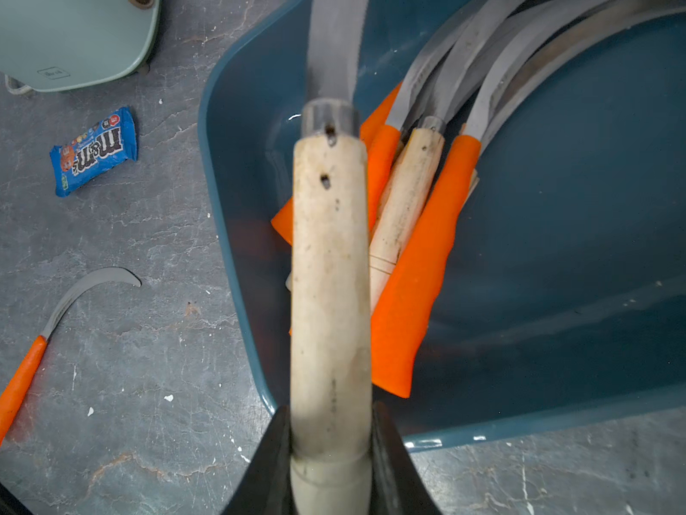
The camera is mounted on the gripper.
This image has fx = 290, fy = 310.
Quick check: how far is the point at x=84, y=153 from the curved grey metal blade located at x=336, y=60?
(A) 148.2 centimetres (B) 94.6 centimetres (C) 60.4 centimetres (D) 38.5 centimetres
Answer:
(D) 38.5 centimetres
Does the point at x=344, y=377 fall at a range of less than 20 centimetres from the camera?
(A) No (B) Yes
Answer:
(B) Yes
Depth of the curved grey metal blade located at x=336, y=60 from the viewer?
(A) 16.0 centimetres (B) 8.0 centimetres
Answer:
(B) 8.0 centimetres
